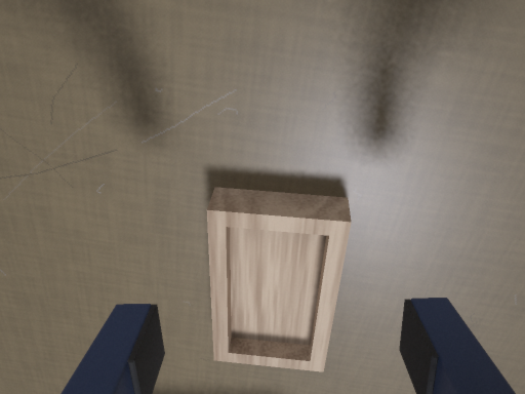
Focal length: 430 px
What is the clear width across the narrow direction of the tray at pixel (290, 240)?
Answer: Approx. 3 cm.
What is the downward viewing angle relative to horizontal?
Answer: Approx. 56 degrees.
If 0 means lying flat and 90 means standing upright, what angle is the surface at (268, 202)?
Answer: Approx. 90 degrees.
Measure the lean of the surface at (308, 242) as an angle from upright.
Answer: Approx. 90 degrees.
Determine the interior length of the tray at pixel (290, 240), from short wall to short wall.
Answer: Approx. 7 cm.
